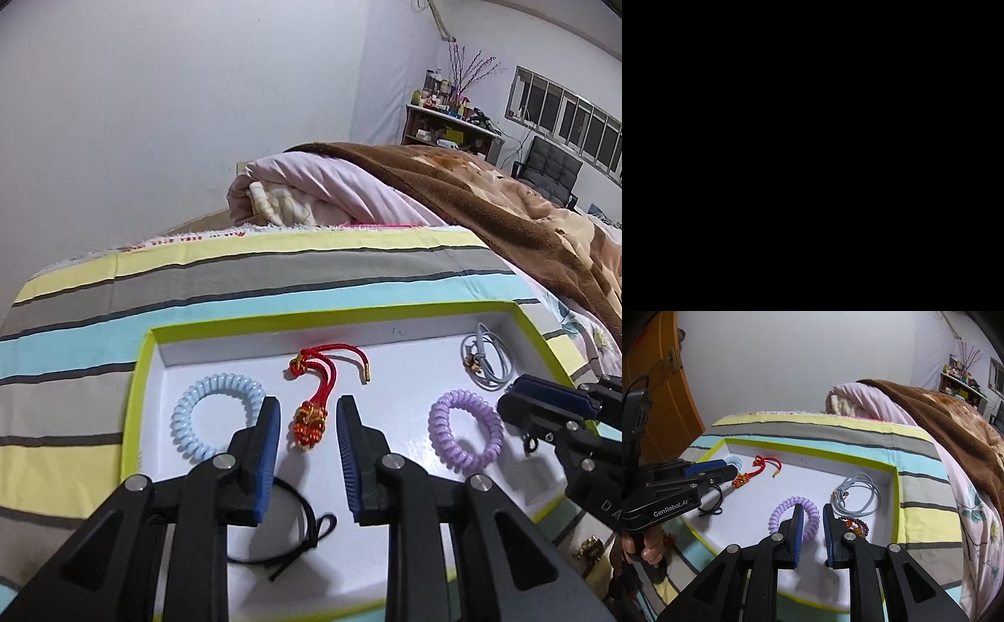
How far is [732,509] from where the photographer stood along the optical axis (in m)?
0.161

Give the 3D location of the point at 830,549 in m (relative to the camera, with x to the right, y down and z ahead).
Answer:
(0.010, 0.044, 0.075)

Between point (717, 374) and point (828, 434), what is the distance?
1178 mm

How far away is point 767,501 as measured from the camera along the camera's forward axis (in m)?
0.168

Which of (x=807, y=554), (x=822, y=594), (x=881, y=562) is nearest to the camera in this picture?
(x=881, y=562)

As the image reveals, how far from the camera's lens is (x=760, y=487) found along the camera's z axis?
0.599 feet

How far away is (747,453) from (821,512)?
0.511 ft

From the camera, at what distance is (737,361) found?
0.774m

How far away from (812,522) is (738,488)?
11.4cm

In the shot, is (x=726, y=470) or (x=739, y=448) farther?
(x=739, y=448)

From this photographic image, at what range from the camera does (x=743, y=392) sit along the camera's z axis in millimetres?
974

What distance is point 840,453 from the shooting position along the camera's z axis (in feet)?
0.555

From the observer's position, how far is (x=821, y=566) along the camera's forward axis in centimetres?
11.3

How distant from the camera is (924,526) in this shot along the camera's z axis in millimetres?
120

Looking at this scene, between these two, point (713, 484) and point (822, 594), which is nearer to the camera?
point (822, 594)

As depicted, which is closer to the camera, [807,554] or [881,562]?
[881,562]

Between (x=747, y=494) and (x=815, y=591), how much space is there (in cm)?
13.8

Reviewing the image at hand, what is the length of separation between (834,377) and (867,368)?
1.107 ft

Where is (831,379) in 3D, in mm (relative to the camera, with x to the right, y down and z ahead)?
(167, -772, 1051)

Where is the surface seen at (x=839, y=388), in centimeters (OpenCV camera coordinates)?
(11.2, -33.8, 52.1)

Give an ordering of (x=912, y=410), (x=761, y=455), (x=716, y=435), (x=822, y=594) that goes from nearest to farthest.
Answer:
(x=822, y=594) → (x=761, y=455) → (x=716, y=435) → (x=912, y=410)

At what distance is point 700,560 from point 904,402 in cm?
61.5

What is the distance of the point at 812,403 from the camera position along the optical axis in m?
1.187
